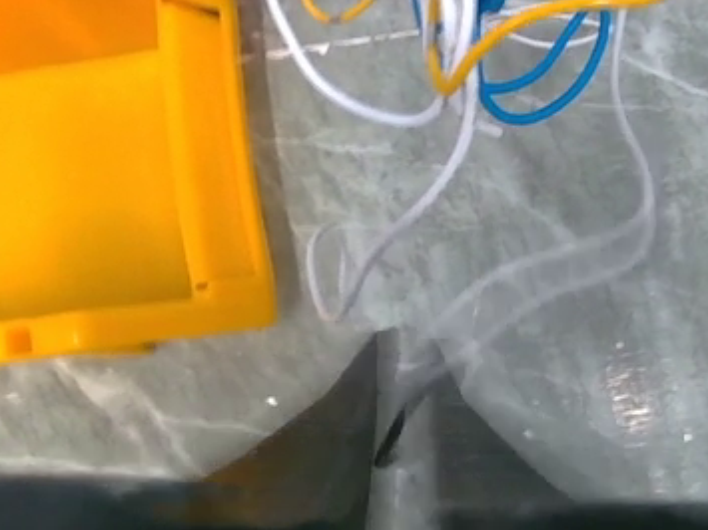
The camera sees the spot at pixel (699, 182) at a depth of 10.6 inches.
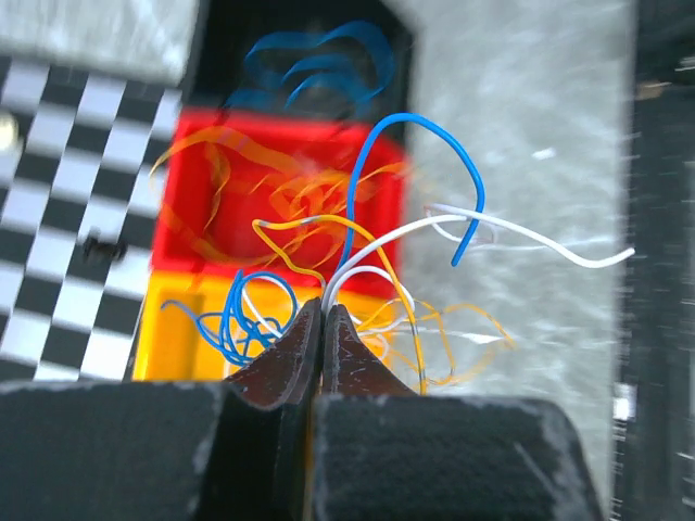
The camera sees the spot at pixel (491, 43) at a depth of 15.9 inches.
